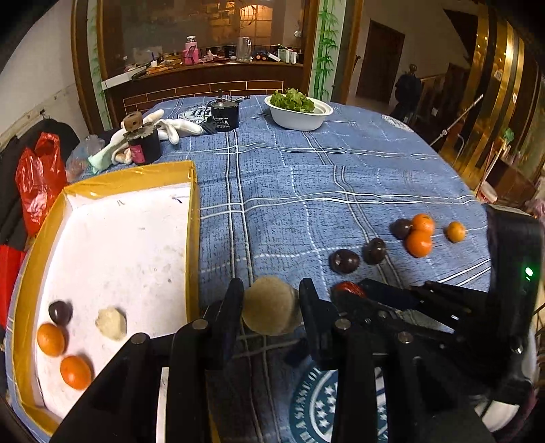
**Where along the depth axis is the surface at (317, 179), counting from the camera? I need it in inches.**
11.4 inches

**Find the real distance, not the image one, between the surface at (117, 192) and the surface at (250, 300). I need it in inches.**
10.1 inches

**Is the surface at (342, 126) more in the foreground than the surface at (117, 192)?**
no

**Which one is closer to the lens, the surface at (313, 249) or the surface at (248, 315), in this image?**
the surface at (248, 315)

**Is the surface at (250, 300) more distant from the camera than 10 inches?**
no

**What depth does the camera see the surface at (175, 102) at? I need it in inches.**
20.5 inches

